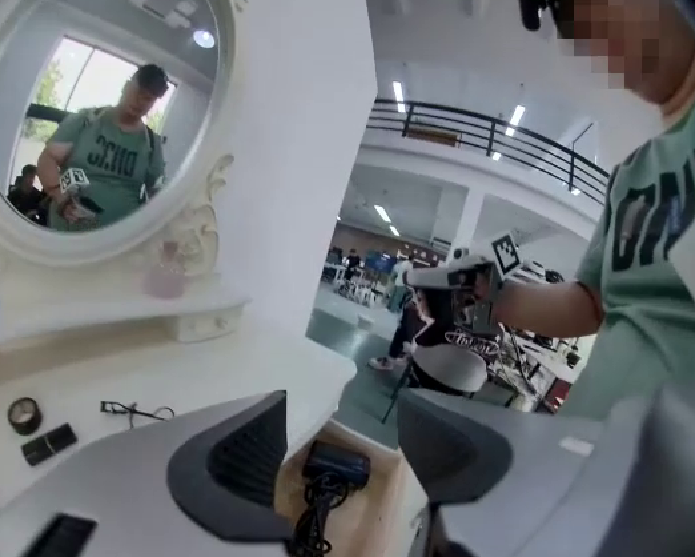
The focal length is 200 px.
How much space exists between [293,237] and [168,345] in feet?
1.992

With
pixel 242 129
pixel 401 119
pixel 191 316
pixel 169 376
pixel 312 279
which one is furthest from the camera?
pixel 401 119

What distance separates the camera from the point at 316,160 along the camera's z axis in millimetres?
782

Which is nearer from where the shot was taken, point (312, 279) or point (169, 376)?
point (169, 376)

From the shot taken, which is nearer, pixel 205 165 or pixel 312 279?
pixel 205 165

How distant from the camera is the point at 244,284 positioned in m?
0.633

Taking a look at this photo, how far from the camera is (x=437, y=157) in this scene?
2.464m

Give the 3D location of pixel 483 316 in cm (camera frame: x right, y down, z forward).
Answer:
(21.2, 5.6, 27.8)

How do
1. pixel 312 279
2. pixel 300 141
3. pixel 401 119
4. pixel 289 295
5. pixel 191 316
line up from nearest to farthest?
1. pixel 191 316
2. pixel 300 141
3. pixel 289 295
4. pixel 312 279
5. pixel 401 119

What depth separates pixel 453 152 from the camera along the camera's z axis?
7.695 feet

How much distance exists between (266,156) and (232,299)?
445mm

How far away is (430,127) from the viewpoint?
254.4cm

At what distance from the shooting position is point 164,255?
12.45 inches

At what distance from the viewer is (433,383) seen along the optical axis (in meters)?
1.038

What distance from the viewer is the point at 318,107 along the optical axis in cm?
66.2

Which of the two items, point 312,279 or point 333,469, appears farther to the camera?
point 312,279

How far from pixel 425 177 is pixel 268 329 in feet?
9.722

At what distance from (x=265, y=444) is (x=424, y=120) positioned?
3.690 meters

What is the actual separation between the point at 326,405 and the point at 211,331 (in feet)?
0.989

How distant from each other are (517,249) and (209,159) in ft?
2.039

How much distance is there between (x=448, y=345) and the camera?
0.992m

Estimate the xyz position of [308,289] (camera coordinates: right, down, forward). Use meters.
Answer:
(-0.210, 0.060, 1.060)

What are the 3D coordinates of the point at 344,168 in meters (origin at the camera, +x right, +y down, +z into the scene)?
(-0.013, -0.589, 1.013)
